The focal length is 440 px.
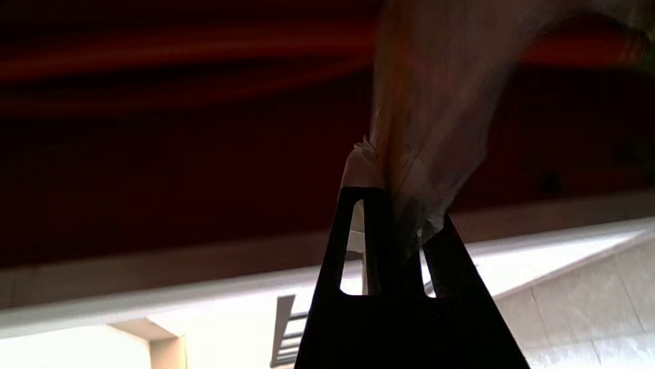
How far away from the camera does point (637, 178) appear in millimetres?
269

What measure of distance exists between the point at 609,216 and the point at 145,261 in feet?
0.822

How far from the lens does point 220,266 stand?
21.5 centimetres

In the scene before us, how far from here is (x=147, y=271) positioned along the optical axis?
0.692ft

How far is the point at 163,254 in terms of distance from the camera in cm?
21.8

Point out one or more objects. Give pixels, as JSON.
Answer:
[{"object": "inspection card", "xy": [446, 66]}, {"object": "fire hydrant cabinet", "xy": [114, 154]}]

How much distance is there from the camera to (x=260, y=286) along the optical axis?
0.217m

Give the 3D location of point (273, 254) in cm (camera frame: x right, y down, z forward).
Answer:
(-2.7, 3.5, 22.1)

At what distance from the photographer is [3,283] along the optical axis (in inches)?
8.00

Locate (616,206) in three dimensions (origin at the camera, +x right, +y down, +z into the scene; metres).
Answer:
(0.167, 0.013, 0.245)

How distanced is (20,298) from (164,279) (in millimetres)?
61

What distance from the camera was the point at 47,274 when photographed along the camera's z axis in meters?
0.206

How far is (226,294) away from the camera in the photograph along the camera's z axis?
8.53 inches
